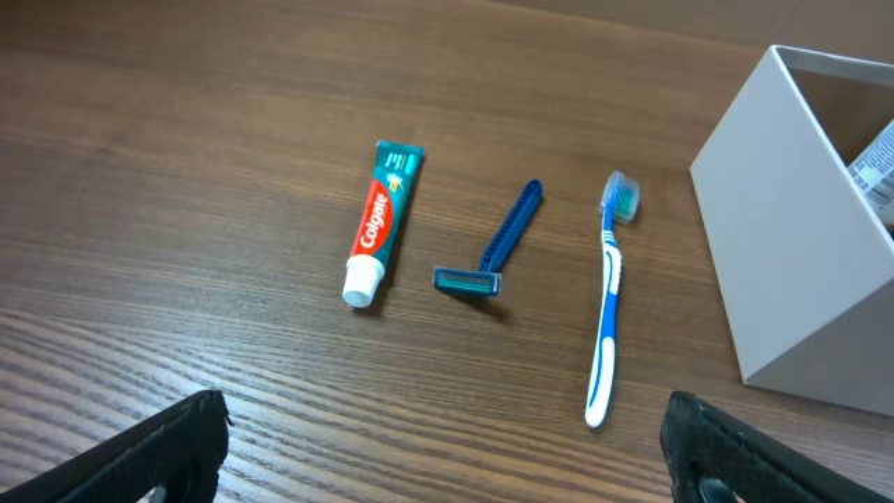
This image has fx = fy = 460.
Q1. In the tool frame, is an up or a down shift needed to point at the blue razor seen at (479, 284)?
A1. down

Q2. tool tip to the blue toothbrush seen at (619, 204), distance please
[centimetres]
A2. about 25.6cm

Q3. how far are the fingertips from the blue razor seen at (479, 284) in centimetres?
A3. about 16.3cm

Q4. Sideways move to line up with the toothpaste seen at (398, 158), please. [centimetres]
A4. 3.5cm left

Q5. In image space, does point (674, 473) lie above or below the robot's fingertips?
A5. below

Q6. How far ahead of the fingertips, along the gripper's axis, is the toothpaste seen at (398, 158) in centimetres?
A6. about 24.8cm

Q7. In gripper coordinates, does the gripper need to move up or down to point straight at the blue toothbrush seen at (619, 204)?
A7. down

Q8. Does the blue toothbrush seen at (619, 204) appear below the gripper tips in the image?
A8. no

